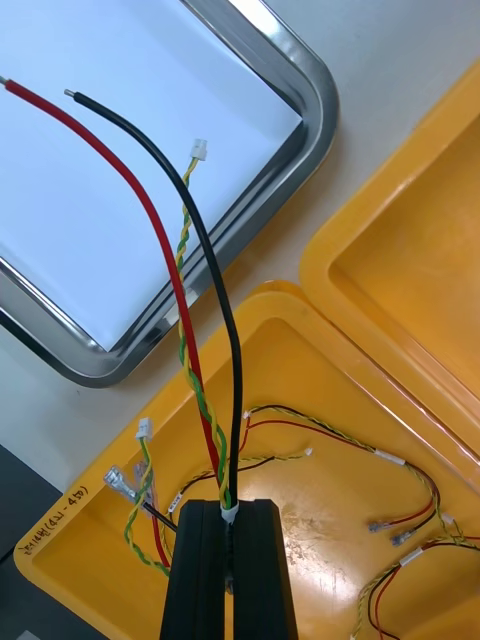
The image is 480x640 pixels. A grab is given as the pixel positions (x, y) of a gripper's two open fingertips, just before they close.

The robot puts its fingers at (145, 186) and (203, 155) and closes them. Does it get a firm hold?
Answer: Yes

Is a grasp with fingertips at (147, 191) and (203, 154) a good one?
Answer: Yes

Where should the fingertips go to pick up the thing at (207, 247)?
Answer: [[153, 186], [191, 149]]

